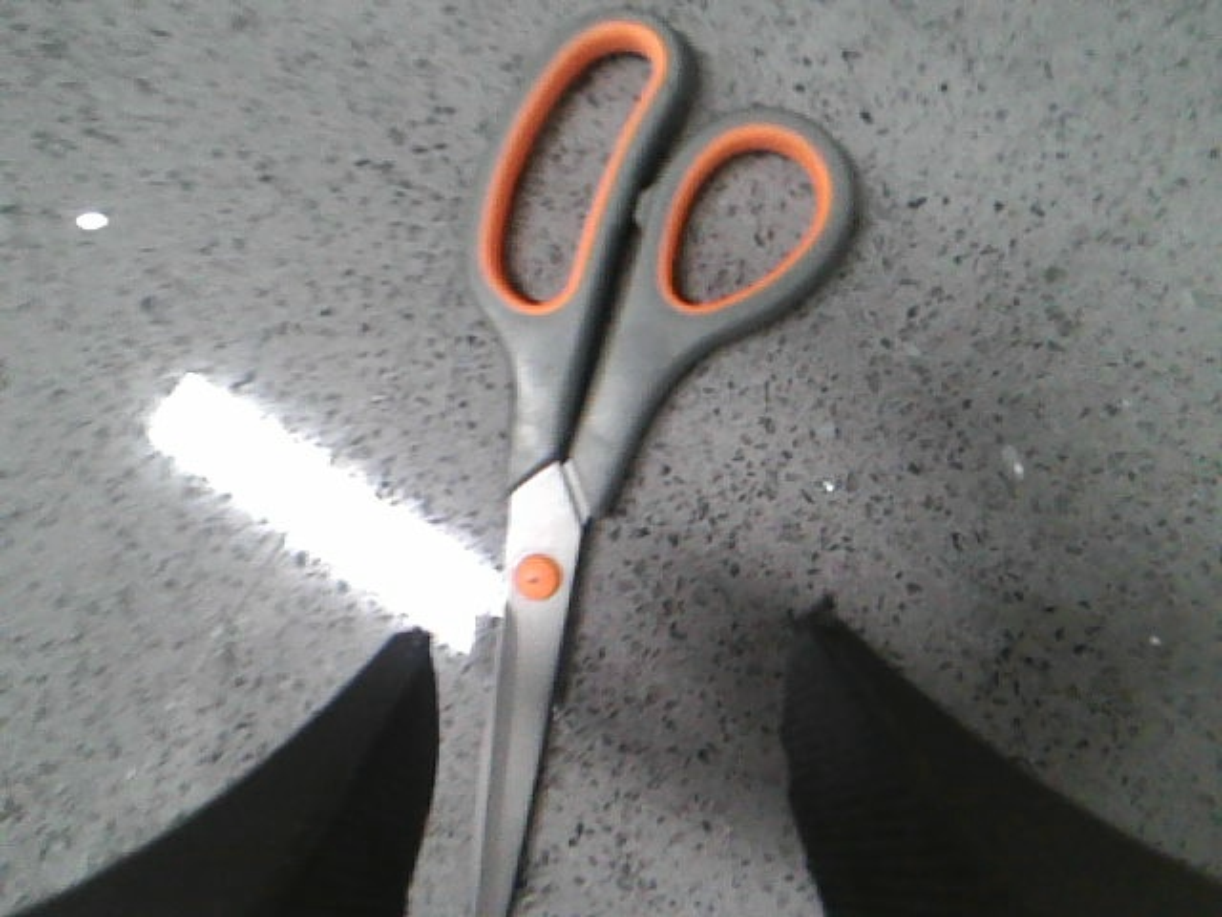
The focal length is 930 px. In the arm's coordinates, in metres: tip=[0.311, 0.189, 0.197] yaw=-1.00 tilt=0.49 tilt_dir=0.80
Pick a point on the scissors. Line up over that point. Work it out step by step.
Scissors: at (596, 362)
Where the gripper would land: (667, 631)
Error right in the image ≈ -0.012 m
Error up in the image ≈ 0.057 m
Image right, in the arm's axes = (cos(yaw), sin(yaw)) = (cos(-1.00), sin(-1.00)) = (0.540, -0.841)
Image up, in the arm's axes = (-sin(yaw), cos(yaw)) = (0.841, 0.540)
Move = error right * image right + error up * image up = -0.012 * (0.540, -0.841) + 0.057 * (0.841, 0.540) = (0.041, 0.041) m
Target = tip + move = (0.311, 0.189) + (0.041, 0.041) = (0.352, 0.230) m
Distance to move = sqrt(0.041^2 + 0.041^2) = 0.058 m
Lined up to begin with (within 0.02 m)? 0.058 >= 0.02, so no
